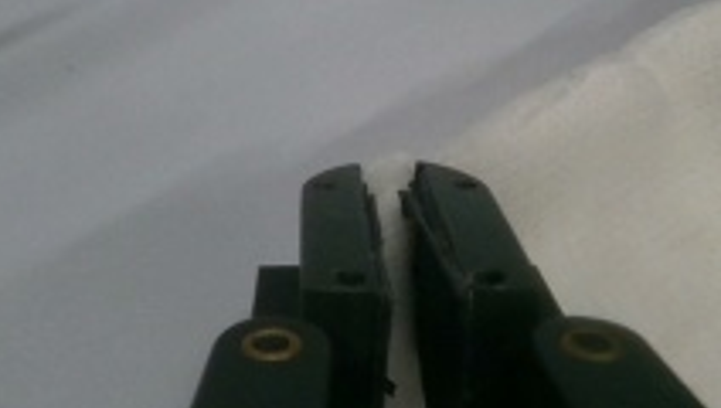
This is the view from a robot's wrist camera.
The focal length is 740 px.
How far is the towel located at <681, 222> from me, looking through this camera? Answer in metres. 0.117
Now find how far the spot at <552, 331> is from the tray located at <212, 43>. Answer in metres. No tray in view.
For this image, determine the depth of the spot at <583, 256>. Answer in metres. 0.110
